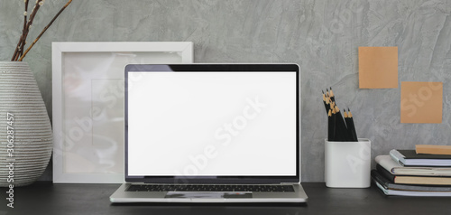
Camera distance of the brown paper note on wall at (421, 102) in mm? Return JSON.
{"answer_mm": 1097}
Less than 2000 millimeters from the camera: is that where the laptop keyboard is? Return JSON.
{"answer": true}
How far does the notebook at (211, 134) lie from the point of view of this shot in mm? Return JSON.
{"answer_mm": 1014}
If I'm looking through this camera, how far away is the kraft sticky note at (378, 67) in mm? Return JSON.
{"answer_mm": 1097}
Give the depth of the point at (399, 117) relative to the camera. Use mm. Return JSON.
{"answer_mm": 1102}
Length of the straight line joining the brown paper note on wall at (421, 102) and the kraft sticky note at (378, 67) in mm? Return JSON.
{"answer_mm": 103}
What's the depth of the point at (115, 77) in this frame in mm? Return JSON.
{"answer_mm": 1110}
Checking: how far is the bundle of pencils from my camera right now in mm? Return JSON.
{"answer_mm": 1040}
